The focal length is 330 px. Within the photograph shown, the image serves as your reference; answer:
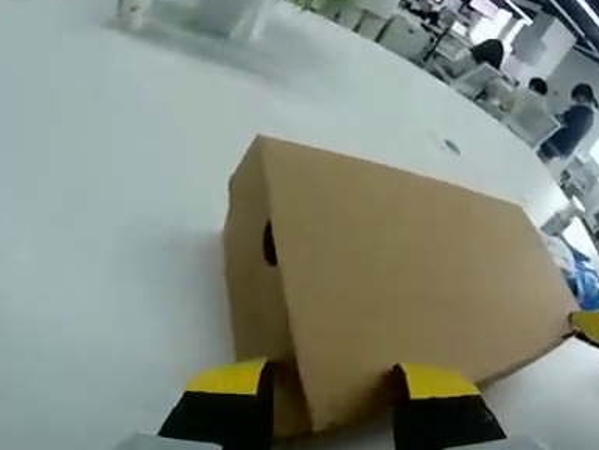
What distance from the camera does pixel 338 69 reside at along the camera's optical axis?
60.3 centimetres

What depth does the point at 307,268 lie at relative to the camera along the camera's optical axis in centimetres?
13.4

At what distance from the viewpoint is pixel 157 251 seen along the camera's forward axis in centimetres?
21.3

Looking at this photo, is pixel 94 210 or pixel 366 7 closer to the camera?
pixel 94 210

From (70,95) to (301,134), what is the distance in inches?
10.76

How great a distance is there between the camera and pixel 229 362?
18.5 centimetres

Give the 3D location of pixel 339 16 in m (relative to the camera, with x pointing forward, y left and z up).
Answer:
(2.445, -0.319, 1.817)

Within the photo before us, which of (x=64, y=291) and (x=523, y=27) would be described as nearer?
(x=64, y=291)

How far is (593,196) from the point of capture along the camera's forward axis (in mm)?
3303

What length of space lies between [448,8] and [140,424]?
3960 millimetres

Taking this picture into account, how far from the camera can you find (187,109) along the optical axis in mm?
328

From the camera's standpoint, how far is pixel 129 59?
0.351 meters

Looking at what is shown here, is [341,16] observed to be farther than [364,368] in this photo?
Yes

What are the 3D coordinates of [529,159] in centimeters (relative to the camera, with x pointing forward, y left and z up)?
(94.7, -81.3, 23.6)

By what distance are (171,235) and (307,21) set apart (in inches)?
32.96

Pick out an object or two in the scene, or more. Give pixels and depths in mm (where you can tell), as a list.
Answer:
- brown cardboard shoe box (399, 271): 151 mm
- white table (16, 193)
- small cup (136, 2): 375 mm

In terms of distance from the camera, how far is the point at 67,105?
260 mm

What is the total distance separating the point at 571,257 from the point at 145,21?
0.781m
